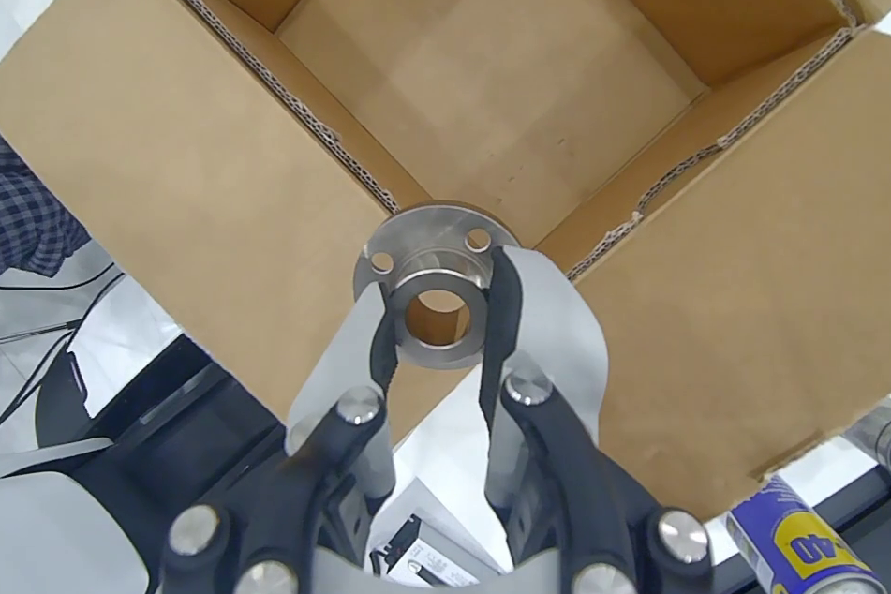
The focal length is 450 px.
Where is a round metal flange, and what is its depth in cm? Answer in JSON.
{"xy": [429, 256], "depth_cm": 12.7}
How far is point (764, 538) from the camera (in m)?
0.313
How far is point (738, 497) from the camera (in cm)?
16.0
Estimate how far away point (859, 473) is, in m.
0.402
